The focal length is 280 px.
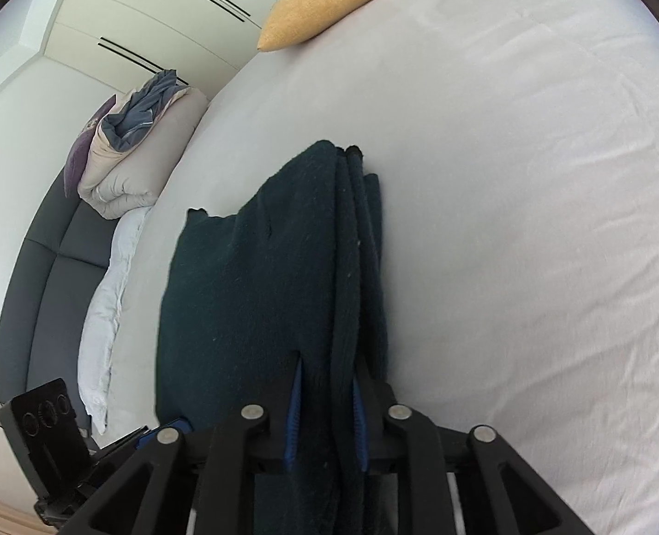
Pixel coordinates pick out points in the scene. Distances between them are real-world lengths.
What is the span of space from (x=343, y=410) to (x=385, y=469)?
3.5 cm

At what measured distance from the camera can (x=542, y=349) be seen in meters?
0.08

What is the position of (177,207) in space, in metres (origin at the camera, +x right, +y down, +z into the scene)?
(-0.330, -0.136, 0.551)

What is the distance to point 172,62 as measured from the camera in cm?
131.8

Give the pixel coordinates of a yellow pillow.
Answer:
[323, 2]

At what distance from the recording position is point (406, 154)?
0.15 meters

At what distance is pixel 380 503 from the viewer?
8.3cm

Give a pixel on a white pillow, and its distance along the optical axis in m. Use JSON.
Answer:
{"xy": [107, 298], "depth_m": 0.798}

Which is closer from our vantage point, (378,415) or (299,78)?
(378,415)

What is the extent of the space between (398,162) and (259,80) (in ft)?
1.93

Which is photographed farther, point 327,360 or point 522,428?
point 327,360

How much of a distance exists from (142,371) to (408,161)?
0.52 meters

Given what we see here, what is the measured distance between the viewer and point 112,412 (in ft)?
1.79

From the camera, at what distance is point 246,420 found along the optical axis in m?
0.07

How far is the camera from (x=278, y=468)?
0.06m

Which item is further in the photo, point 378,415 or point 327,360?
point 327,360

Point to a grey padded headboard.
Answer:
(47, 288)

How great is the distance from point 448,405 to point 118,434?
0.76 meters

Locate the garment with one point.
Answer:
(249, 298)

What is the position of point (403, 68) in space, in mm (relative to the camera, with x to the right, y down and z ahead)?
(63, -169, 191)

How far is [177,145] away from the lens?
927 mm
